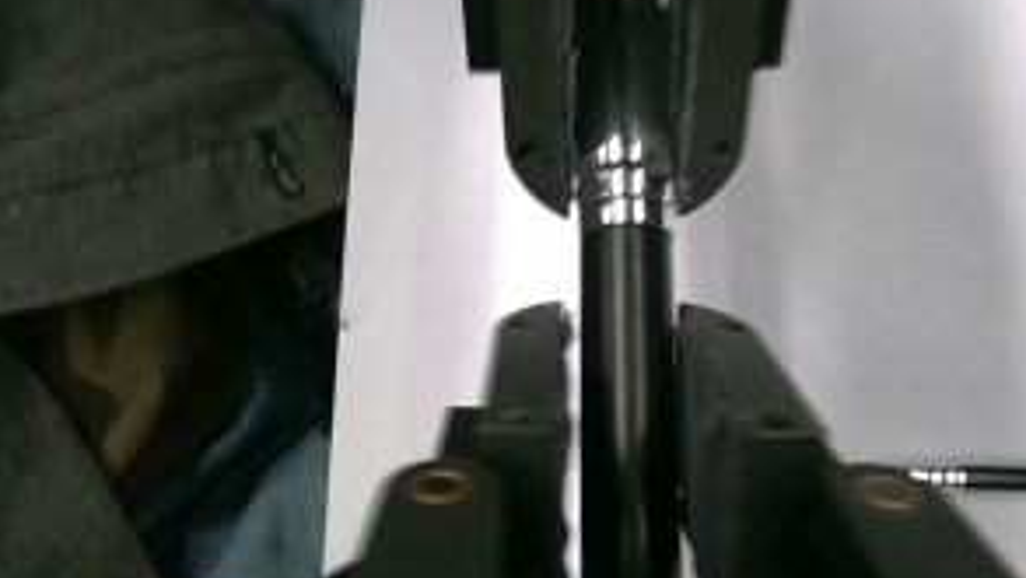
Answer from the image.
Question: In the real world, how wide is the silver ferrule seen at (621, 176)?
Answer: 1.2 centimetres

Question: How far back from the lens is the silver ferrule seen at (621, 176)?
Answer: 9.7 centimetres

